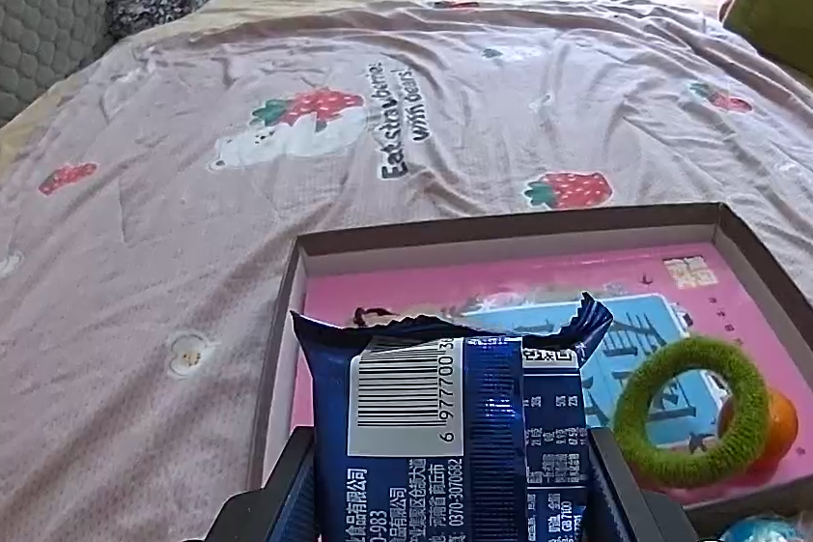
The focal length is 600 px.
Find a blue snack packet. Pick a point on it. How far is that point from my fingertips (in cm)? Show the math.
Where the fingertips would meet: at (456, 442), depth ~ 13.1 cm
Blue snack packet: at (454, 450), depth ~ 10.4 cm
Ahead = object depth - fingertip depth = 10.4 - 13.1 = -2.7 cm
Right of the fingertips ~ 0.0 cm
Down from the fingertips ~ -0.5 cm
Distance = sqrt(ahead**2 + right**2 + down**2) = sqrt((-2.7)**2 + 0.0**2 + (-0.5)**2) = 2.7 cm
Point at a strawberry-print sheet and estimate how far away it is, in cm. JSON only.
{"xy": [57, 411], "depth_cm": 28.9}
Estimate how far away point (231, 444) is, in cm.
28.4
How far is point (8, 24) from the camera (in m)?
0.72
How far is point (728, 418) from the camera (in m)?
0.25
